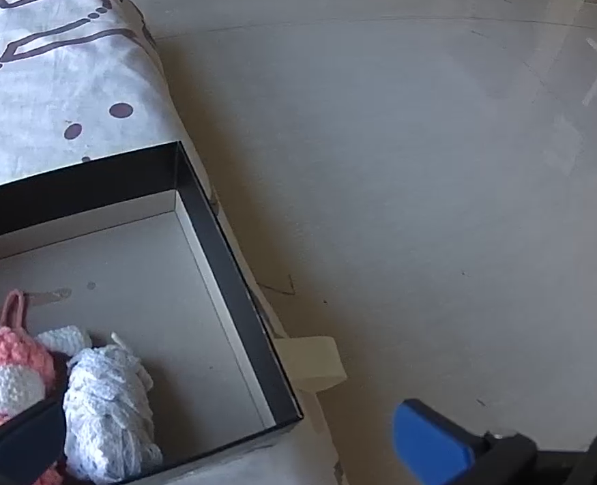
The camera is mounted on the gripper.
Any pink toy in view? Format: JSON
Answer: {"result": true}
